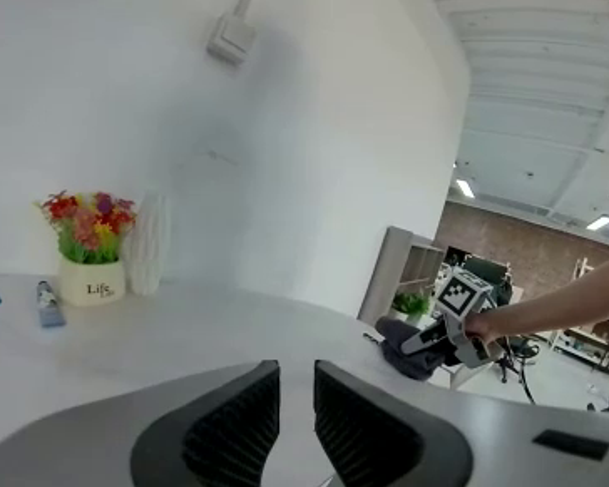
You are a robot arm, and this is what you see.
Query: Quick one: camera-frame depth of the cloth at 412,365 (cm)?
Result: The camera is 46.0 cm from the cloth at 412,365.
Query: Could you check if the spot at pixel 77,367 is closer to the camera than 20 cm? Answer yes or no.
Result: No
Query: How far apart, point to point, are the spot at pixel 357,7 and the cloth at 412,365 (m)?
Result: That's roughly 1.111 m.
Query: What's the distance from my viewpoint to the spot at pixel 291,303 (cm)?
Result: Around 68.3 cm.
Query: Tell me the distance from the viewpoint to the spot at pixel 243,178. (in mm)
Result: That's 627 mm.
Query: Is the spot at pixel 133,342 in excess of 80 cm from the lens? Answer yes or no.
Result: No
